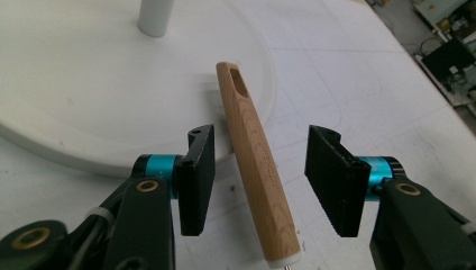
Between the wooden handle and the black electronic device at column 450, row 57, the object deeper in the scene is the black electronic device.
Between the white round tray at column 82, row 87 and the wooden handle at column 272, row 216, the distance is 117 mm.
